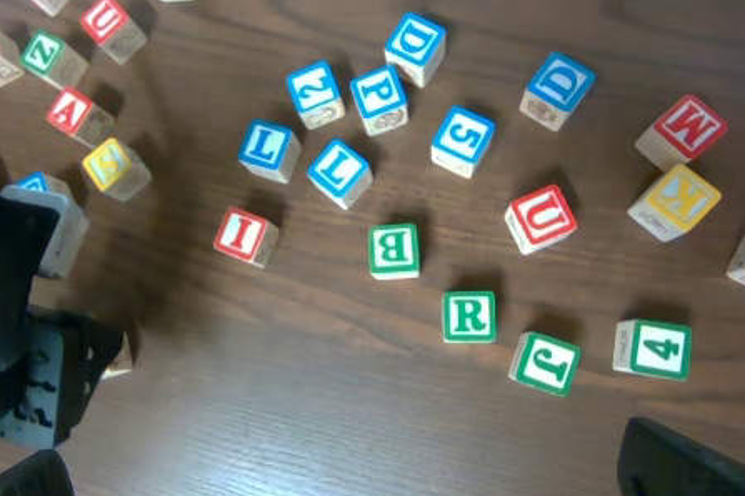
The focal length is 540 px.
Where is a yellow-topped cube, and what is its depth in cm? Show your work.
Position in the image: (682, 198)
Endpoints: (654, 183), (695, 224)
Span in the image = √((695 − 654)² + (224 − 183)²) = 58 px
True span ≈ 3.2 cm
Depth = focal length × true span ÷ span in the image = 540 × 3.2 ÷ 58 = 29.8 cm
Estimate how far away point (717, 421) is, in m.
0.32
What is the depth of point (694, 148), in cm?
31.0
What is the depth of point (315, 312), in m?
0.37
